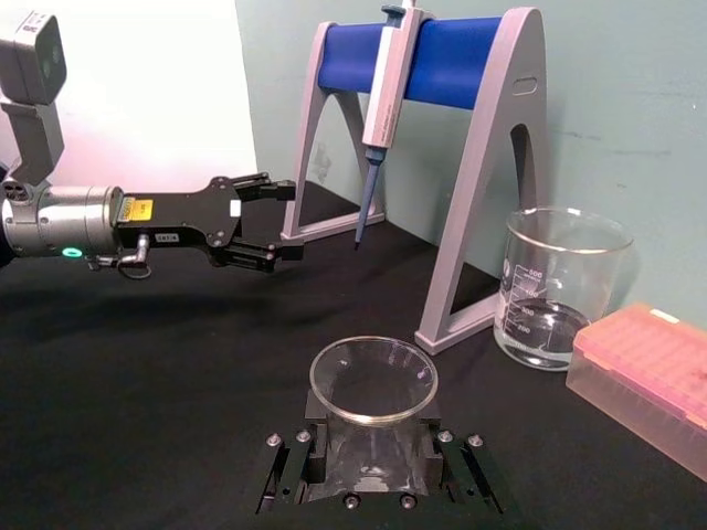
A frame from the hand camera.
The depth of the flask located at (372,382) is 17 cm.
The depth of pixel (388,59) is 38 cm.
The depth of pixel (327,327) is 43 cm.
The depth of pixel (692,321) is 35 cm.
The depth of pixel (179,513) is 26 cm.
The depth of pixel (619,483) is 28 cm.
